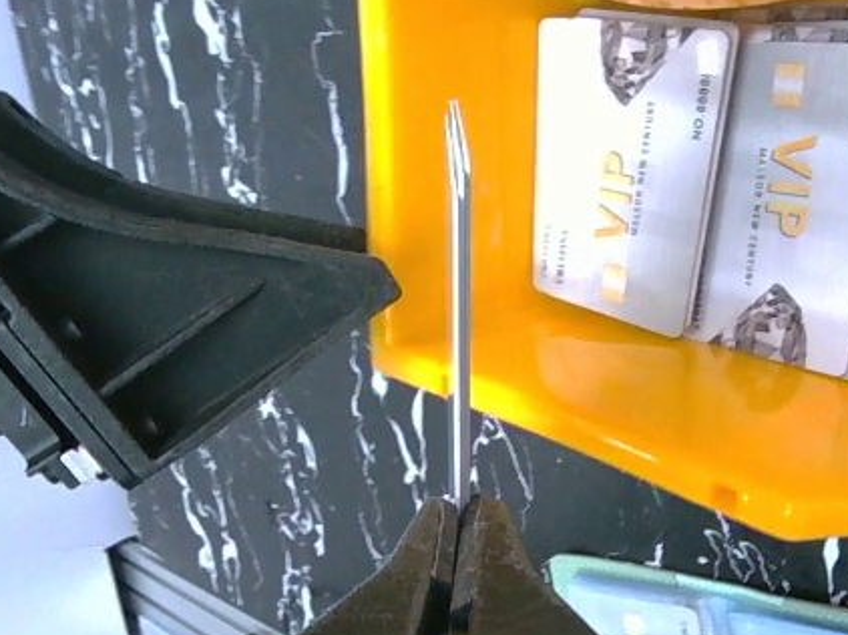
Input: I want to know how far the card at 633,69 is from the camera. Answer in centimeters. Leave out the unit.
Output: 24.5
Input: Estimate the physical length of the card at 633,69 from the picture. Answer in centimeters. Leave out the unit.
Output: 8.6
